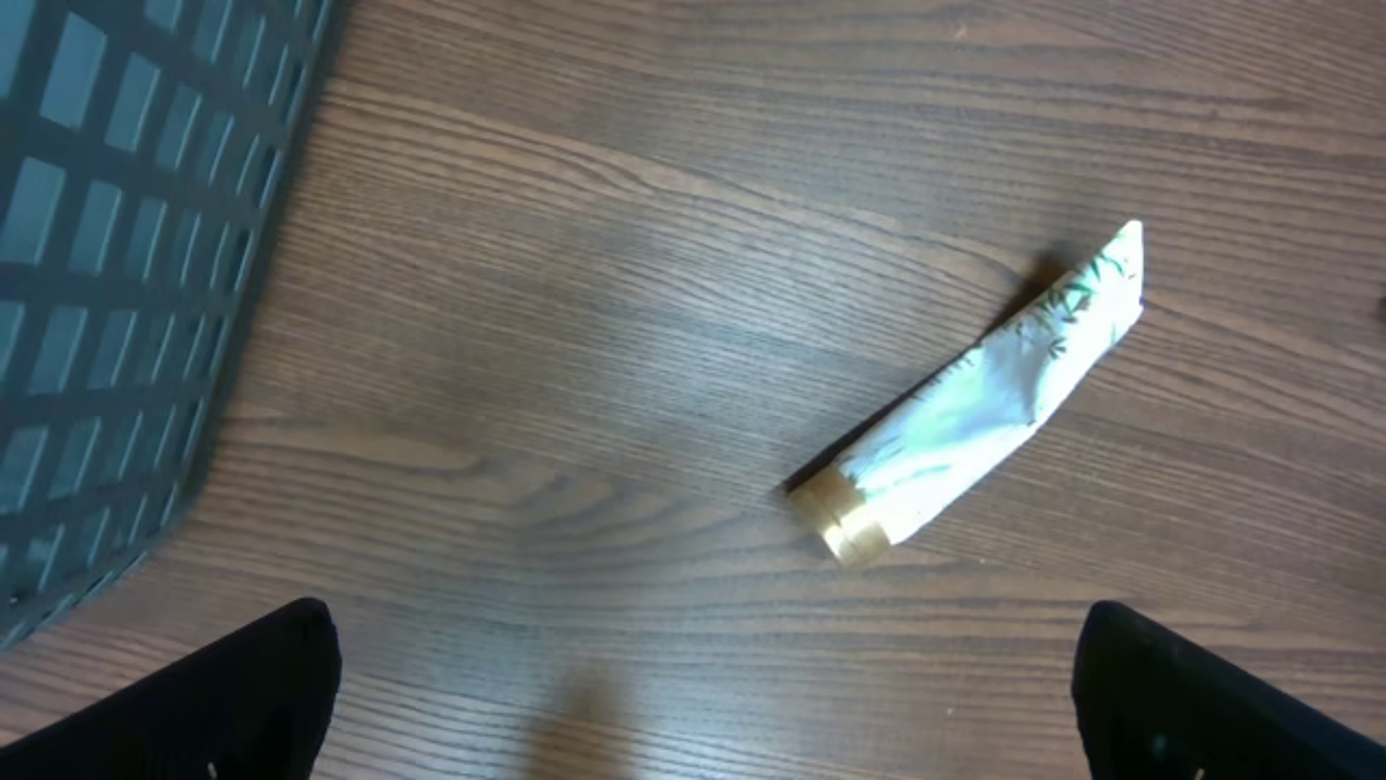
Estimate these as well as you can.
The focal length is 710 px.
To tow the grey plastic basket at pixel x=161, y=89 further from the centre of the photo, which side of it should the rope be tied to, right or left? Left.
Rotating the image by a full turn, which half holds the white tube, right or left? Right.
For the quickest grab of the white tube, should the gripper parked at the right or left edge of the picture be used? Right.
